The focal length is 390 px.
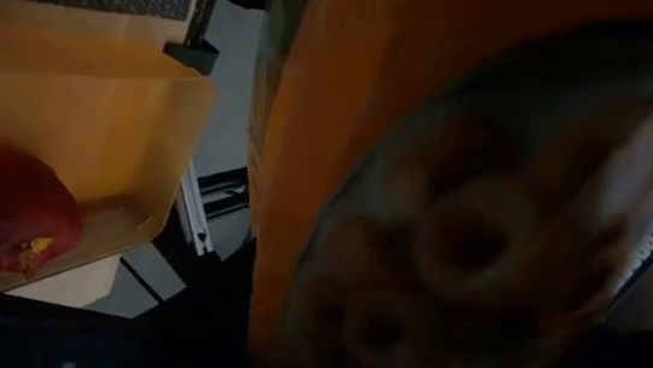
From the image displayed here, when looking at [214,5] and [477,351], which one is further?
[214,5]

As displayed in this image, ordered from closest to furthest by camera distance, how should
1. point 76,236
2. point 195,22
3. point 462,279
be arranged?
point 462,279, point 76,236, point 195,22

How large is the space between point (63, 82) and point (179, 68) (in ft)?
0.281

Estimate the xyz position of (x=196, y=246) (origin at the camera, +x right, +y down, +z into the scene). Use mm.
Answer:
(-138, 66, 410)

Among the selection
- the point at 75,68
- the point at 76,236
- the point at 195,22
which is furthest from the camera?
the point at 195,22

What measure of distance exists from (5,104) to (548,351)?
13.36 inches

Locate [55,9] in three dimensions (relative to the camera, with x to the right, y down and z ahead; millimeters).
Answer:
(-182, -117, 252)

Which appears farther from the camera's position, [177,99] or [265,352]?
[177,99]

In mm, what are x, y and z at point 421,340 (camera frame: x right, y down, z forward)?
(15, 25, 64)

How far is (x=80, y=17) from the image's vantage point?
268mm

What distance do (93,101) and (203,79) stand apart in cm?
9.4

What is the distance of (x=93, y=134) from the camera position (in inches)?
13.10

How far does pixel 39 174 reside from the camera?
27.2 cm

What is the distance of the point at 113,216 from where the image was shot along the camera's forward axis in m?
0.389

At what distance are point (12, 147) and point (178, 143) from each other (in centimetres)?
12.5

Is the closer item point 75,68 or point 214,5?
point 75,68

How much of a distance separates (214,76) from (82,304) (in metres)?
0.339

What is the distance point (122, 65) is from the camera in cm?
26.5

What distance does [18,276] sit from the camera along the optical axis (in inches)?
11.55

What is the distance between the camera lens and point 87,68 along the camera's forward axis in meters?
0.238

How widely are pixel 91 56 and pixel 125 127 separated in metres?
0.107

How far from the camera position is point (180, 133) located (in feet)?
1.156

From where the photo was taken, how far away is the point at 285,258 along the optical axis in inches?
2.41
